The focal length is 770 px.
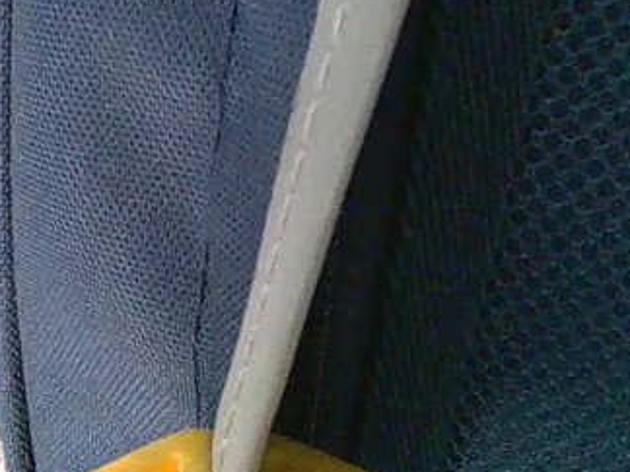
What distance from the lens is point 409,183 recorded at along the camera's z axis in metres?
0.083

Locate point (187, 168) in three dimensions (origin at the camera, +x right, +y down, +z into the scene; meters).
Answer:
(-0.016, -0.009, 0.095)

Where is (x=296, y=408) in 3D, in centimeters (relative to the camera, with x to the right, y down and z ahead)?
(-0.2, 2.0, 9.1)

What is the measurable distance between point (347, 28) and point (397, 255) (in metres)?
0.036

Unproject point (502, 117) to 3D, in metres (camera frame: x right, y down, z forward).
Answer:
(0.018, -0.012, 0.078)

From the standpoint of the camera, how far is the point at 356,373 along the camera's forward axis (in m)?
0.092

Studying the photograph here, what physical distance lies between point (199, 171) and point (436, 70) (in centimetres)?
3.2

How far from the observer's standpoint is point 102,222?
10.4 cm

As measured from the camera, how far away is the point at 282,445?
0.086 metres

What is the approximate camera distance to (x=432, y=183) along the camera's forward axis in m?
0.083

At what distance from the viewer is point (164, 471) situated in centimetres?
8.0

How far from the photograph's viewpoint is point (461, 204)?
8.2 centimetres

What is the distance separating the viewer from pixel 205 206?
0.310 ft

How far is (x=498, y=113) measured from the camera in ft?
0.255

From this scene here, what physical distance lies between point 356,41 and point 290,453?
48mm

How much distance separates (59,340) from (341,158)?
0.243 feet
